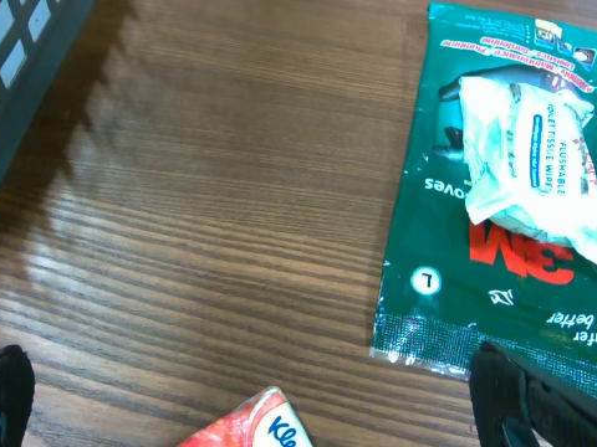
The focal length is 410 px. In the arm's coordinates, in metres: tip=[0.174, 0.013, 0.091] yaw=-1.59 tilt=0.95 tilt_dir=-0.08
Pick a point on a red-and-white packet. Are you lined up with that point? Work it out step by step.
Red-and-white packet: at (264, 424)
Spot straight below the gripper: (238, 402)
Error right in the picture ≈ 0.011 m
Error up in the picture ≈ -0.010 m
Picture right, in the arm's axes = (cos(yaw), sin(yaw)) = (cos(-1.59), sin(-1.59)) = (-0.019, -1.000)
Picture up, in the arm's axes = (-sin(yaw), cos(yaw)) = (1.000, -0.019)
Move = error right · picture right + error up · picture up = 0.011 · (-0.019, -1.000) + (-0.010) · (1.000, -0.019) = (-0.010, -0.011) m
Goal = tip + move = (0.174, 0.013) + (-0.010, -0.011) = (0.164, 0.002) m
Distance to move = √((-0.010)² + (-0.011)²) = 0.015 m
Lined up (within 0.02 m)? 0.015 < 0.02, so yes
